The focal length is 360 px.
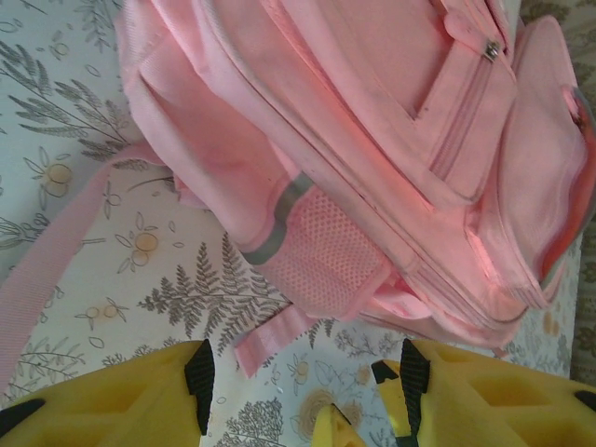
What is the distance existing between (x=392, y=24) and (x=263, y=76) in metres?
0.081

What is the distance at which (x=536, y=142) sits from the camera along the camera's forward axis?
0.857 feet

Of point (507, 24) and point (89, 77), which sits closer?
point (89, 77)

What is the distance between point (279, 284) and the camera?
0.194 metres

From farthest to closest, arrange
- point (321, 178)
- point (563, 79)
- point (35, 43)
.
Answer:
point (563, 79), point (35, 43), point (321, 178)

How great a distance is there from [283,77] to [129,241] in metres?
0.136

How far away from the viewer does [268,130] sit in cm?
14.4

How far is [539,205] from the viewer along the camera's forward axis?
0.839 ft

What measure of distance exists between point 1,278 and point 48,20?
0.447ft

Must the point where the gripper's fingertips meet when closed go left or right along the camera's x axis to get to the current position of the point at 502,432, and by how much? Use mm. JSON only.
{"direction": "right", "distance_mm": 28}

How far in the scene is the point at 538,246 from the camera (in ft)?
0.813

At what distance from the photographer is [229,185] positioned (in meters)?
0.165

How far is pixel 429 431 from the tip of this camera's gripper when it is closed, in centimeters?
3.2

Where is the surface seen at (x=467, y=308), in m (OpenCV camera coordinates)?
(0.110, 0.056, 0.239)

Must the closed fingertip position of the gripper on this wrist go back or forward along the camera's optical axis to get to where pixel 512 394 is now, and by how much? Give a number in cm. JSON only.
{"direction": "back", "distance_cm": 2.3}

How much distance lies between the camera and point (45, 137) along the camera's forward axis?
0.188 m

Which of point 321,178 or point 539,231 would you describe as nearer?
point 321,178

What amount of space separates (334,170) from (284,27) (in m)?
0.060

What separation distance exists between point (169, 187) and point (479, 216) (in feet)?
0.629

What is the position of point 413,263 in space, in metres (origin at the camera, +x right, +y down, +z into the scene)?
(0.061, 0.021, 0.197)

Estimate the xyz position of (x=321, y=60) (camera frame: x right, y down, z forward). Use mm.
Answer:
(8, -66, 145)

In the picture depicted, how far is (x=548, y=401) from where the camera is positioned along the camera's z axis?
2.41 inches

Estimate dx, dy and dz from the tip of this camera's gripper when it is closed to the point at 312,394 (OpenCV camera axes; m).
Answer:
(0.007, 0.103, 0.197)

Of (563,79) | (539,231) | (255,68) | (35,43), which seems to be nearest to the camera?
(255,68)

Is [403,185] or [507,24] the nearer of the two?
[403,185]

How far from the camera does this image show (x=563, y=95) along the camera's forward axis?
1.017 feet

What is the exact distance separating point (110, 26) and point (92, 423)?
22.3 centimetres
